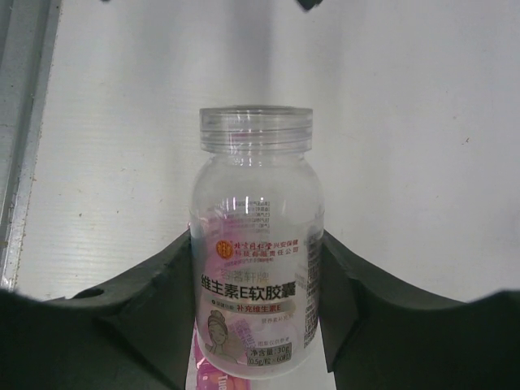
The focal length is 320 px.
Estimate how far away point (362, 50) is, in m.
0.328
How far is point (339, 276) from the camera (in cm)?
9.8
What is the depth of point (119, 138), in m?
0.272
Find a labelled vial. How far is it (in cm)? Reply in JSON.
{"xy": [256, 268], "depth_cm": 10.0}
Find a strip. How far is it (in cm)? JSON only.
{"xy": [213, 379], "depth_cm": 23.4}
